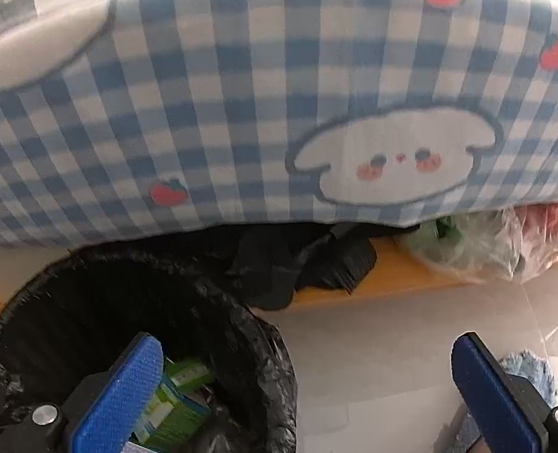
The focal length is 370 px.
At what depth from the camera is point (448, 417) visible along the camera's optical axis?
415mm

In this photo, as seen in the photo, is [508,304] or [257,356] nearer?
[257,356]

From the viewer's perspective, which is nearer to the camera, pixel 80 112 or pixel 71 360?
pixel 80 112

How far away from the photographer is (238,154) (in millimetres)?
199

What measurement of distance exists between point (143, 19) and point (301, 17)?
0.066 meters

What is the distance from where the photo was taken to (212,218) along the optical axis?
244 millimetres

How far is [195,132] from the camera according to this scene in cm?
18.3

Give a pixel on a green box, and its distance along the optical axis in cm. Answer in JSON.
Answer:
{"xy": [176, 404], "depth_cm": 33.6}

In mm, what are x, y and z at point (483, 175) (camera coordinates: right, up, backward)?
(135, 35, -218)

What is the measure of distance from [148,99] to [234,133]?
0.048 metres

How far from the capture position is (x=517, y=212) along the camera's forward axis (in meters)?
0.308

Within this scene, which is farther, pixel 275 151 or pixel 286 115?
pixel 275 151

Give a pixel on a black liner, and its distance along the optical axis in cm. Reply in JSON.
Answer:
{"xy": [19, 296], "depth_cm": 27.4}

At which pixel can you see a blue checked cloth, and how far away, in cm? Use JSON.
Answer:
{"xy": [241, 98], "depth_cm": 16.8}

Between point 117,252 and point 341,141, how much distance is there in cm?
20.6

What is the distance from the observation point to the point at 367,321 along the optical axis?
50.9cm

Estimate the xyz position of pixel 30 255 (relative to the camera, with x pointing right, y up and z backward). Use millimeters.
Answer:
(-245, -27, -305)

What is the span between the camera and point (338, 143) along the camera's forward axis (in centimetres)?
19.4

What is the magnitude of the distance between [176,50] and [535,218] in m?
0.381

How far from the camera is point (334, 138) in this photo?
0.191 m
